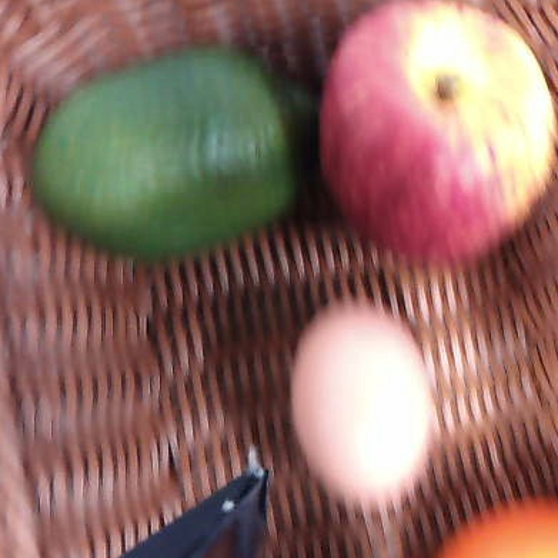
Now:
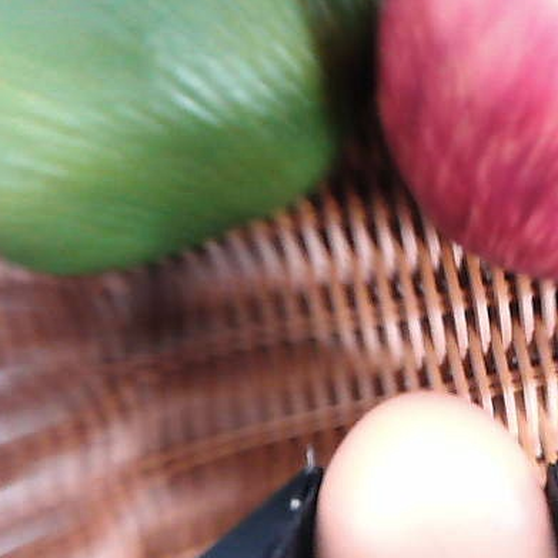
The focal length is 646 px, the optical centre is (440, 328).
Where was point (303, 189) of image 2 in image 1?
[279, 213]
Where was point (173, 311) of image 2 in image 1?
[189, 299]
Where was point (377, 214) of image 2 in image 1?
[322, 234]
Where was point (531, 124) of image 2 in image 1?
[393, 160]
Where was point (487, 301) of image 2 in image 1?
[396, 291]
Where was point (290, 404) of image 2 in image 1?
[265, 359]
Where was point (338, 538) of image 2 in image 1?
[298, 398]
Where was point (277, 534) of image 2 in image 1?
on the gripper
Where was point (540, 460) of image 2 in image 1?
[435, 396]
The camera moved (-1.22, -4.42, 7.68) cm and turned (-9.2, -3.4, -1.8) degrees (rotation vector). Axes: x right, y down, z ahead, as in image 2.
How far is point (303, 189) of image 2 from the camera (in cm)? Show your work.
Match in image 1: (279, 213)
Lens distortion: small
Corrected for the turn = (279, 213) rotated by (9.2, 3.4, 1.8) degrees = (319, 99)
Parallax in y = 99 - 189 = -90 px
Pixels from centre = 99 - 328 = -229 px
Depth = (focal length · move down - pixels from centre · move ahead) / parallax = (646 · (-4.42) - (-229) · 7.68) / (-90) = (-2855.32 - (-1758.72)) / (-90) = -1096.6 / (-90) = 12.2 cm
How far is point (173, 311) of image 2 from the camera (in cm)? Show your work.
Match in image 1: (189, 299)
Lens distortion: small
Corrected for the turn = (189, 299) rotated by (9.2, 3.4, 1.8) degrees = (230, 188)
Parallax in y = 188 - 311 = -123 px
Pixels from centre = 188 - 328 = -140 px
Depth = (focal length · move down - pixels from centre · move ahead) / parallax = (646 · (-4.42) - (-140) · 7.68) / (-123) = (-2855.32 - (-1075.2)) / (-123) = -1780.12 / (-123) = 14.5 cm
